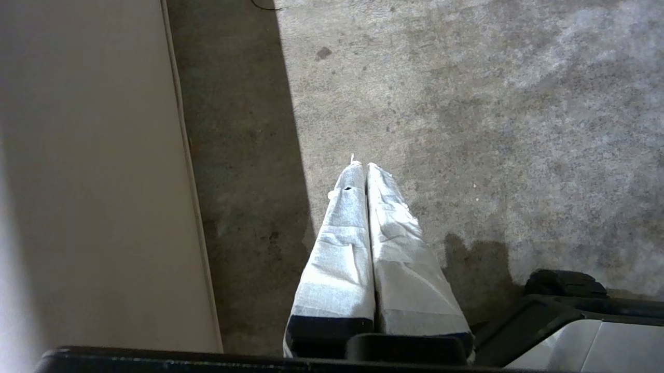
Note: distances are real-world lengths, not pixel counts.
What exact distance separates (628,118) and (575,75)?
114mm

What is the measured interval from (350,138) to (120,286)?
413 millimetres

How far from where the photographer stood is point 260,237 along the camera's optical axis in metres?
0.583

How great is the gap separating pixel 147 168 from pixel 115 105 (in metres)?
0.063

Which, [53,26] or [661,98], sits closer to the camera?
[53,26]

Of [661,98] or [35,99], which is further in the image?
[661,98]

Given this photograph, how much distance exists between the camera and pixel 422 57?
22.56 inches

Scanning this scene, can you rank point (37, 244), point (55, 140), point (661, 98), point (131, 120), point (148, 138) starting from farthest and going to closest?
point (661, 98) → point (148, 138) → point (131, 120) → point (55, 140) → point (37, 244)

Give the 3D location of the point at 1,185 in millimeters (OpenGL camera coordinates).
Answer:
(-172, 3, -173)

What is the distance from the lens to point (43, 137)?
201 millimetres

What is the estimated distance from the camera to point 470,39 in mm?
570

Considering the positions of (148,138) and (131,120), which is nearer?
(131,120)

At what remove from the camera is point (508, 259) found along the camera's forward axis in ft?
1.864

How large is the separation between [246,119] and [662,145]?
706 millimetres

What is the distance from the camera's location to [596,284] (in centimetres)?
47.4

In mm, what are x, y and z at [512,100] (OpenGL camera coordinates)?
(307, 155, -567)

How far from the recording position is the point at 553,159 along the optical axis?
0.565 metres

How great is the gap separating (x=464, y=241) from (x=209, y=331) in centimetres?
41.8

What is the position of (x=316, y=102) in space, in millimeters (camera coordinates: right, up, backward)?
(-27, 154, -580)

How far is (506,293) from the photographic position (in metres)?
0.568

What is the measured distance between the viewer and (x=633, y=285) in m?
0.560

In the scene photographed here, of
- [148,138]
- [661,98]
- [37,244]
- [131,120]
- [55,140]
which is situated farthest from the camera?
[661,98]

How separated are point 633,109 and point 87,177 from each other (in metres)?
0.765
